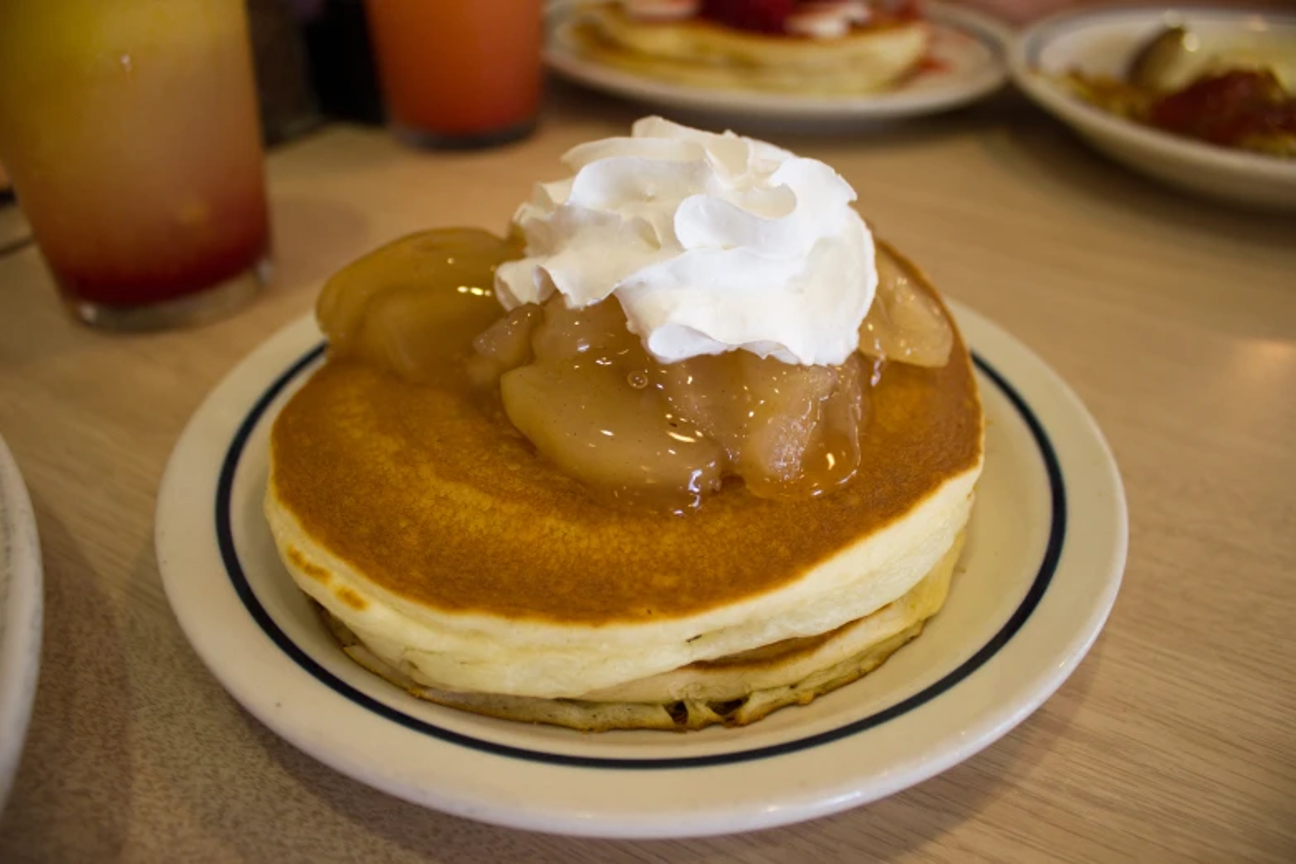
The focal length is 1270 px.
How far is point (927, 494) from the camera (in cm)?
27.8
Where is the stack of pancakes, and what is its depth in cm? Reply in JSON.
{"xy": [600, 573], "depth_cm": 26.2}
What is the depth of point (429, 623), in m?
0.256
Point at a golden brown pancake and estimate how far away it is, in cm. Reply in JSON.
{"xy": [550, 532], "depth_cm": 27.0}
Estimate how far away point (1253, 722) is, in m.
0.281
